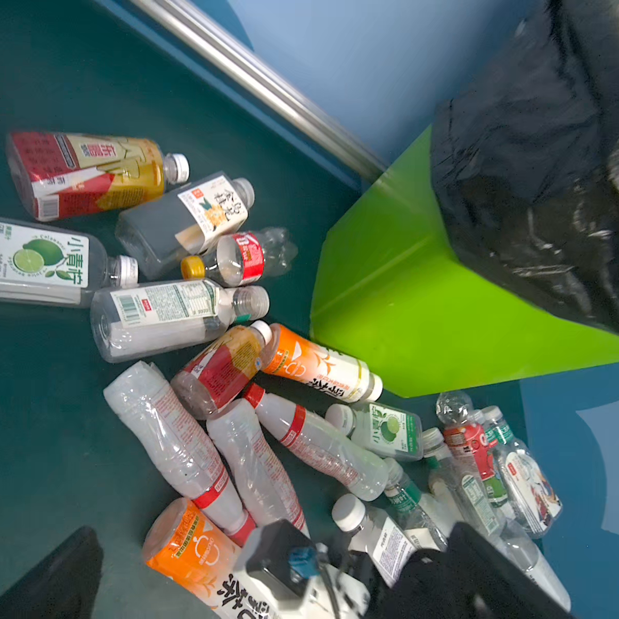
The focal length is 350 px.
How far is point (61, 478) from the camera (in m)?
0.31
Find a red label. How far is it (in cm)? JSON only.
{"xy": [249, 246], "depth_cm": 41.6}
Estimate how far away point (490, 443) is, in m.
0.57
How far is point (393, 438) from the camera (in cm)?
47.3
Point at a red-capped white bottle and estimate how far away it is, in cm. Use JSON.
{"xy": [318, 443], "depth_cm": 40.0}
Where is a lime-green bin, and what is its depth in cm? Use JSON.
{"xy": [438, 329], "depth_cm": 42.0}
